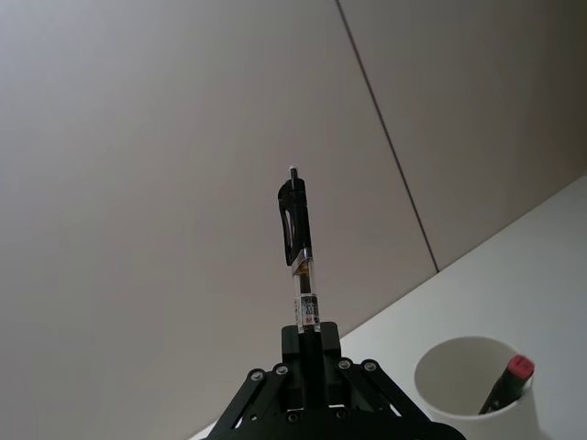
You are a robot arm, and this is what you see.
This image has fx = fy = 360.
1. Which is further into the scene, point (338, 90) or point (138, 217)?
point (338, 90)
2. How far is point (221, 16) from me, looking through this camera?
483 millimeters
3. Point (92, 355) — depth?
462 millimeters
4. What is the depth value of point (422, 260)?
626 millimeters
5. Which one is deeper in the image, point (252, 24) or point (503, 236)?
point (503, 236)
6. Give me the direct distance from point (138, 217) to point (338, 90).
341 millimeters
